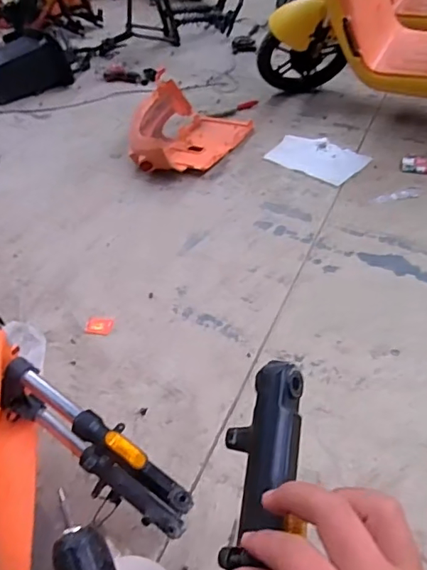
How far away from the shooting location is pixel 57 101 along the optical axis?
2230mm

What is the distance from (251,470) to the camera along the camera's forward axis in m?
0.334

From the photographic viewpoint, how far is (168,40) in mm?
2661

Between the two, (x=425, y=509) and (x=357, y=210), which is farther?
(x=357, y=210)

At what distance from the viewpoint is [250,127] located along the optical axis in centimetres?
190.1

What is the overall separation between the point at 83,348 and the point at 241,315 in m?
0.385

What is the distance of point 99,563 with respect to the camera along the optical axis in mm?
327

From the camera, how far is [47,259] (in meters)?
1.439

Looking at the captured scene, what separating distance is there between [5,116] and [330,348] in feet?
5.803

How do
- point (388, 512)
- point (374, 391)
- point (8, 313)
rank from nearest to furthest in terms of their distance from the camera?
point (388, 512) < point (374, 391) < point (8, 313)

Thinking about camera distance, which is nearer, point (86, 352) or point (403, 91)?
point (86, 352)

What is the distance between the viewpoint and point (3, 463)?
0.819 m

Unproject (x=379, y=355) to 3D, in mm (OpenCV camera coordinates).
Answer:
(377, 160, 1131)

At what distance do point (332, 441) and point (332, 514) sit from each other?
78.2 centimetres

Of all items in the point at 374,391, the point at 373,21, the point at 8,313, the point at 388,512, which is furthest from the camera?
the point at 373,21

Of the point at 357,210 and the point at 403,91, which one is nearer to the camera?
the point at 357,210

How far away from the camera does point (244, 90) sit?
6.968 ft

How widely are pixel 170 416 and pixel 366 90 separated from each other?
1659mm

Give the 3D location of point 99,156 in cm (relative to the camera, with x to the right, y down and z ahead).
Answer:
(-41.0, -46.2, 181.6)

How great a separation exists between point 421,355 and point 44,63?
6.587 feet

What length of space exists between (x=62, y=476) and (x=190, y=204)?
90.9 cm

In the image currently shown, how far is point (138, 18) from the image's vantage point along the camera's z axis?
8.515 feet

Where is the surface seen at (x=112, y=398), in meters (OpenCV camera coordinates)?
(-0.215, 0.242, 1.069)
